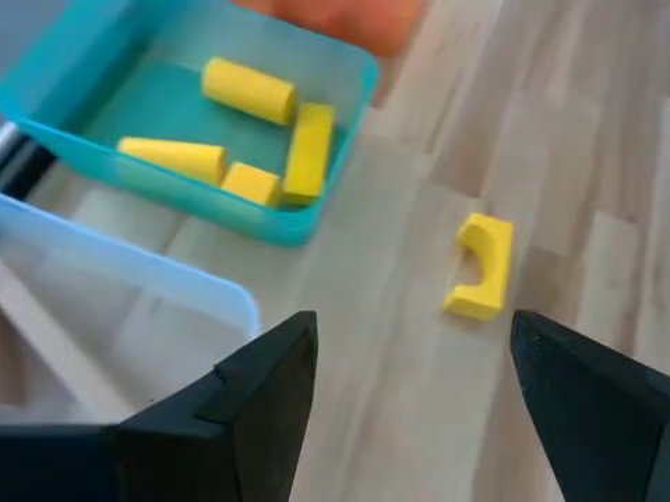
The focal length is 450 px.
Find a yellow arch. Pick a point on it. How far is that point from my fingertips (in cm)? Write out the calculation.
Where the fingertips would meet: at (422, 334), depth ≈ 11.0 cm
Yellow arch: at (478, 265), depth ≈ 30.6 cm
Ahead = object depth − fingertip depth = 30.6 − 11.0 = 19.6 cm
Right of the fingertips ≈ 5.6 cm
Down from the fingertips ≈ -1.2 cm
Total distance = √(ahead² + right² + down²) = √(19.6² + 5.6² + (-1.2)²) = 20.4 cm
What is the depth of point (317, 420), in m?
0.255
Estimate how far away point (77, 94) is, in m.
0.285
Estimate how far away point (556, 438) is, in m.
0.086
